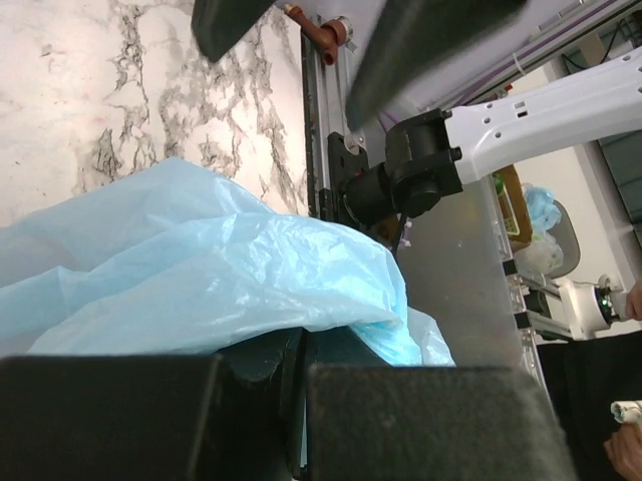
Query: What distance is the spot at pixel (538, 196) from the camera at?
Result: 138.2 centimeters
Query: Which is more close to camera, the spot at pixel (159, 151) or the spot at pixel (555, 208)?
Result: the spot at pixel (159, 151)
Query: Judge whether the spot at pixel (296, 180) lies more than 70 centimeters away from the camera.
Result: no
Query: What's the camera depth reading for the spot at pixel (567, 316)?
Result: 93.5 centimeters
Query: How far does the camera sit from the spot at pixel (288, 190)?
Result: 42.2 centimeters
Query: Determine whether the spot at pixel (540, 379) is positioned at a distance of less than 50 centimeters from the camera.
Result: no
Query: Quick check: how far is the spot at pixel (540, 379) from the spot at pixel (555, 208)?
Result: 84.3 centimeters
